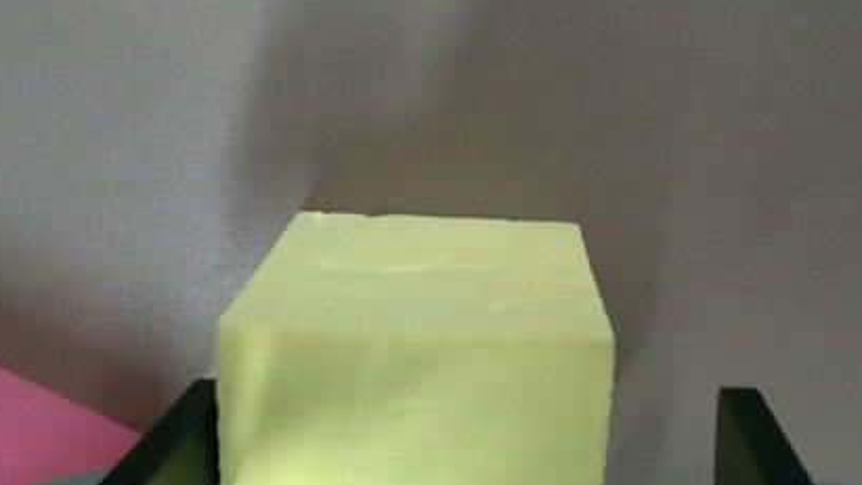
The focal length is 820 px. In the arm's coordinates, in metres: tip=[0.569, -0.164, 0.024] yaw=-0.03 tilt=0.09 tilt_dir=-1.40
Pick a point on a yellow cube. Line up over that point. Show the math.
Yellow cube: at (414, 416)
Where the gripper would land: (477, 430)
Offset right in the picture ≈ -0.009 m
Offset up in the picture ≈ 0.021 m
Picture right, in the arm's axes = (cos(yaw), sin(yaw)) = (cos(-0.03), sin(-0.03)) = (1.000, -0.030)
Picture up, in the arm's axes = (-sin(yaw), cos(yaw)) = (0.030, 1.000)
Move = offset right · picture right + offset up · picture up = -0.009 · (1.000, -0.030) + 0.021 · (0.030, 1.000) = (-0.008, 0.021) m
New position = tip + move = (0.569, -0.164) + (-0.008, 0.021) = (0.561, -0.143) m
Distance to move = √((-0.008)² + 0.021²) = 0.022 m
Lined up to begin with (within 0.02 m)? 0.022 ≥ 0.02, so no
